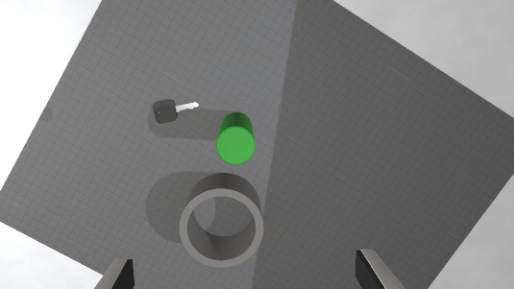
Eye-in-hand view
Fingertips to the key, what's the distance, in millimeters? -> 259
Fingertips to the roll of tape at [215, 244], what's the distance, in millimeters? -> 265
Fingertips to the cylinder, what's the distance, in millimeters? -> 162
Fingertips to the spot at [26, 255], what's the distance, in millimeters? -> 403
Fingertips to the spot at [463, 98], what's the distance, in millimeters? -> 367
